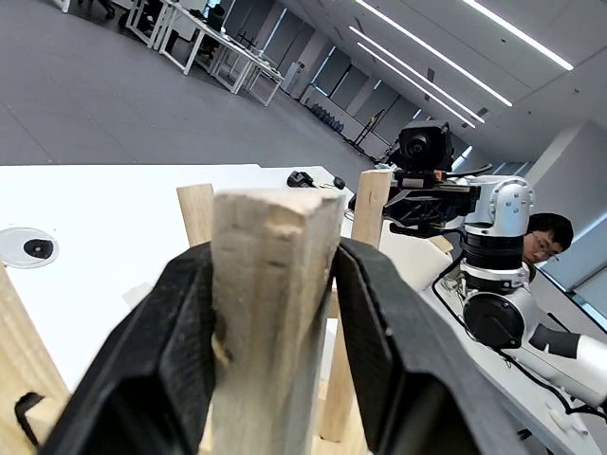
What depth would a depth sensor at the camera report for the spot at <545, 437>? (in centimeters) Number only.
=> 74.3
ok so the spot at <81, 240> and the spot at <42, 288>, which one is further away from the camera in this shot
=> spot at <81, 240>
Which is farther from the spot the photo was taken from, the spot at <196, 358> or the spot at <64, 243>?
=> spot at <64, 243>
Could you estimate how far the spot at <251, 269> is from the camera? (in centimeters) Number only.
=> 6.6
Give the depth of the spot at <216, 281> relative to the camera. (in centimeters) Number only.
=> 7.0
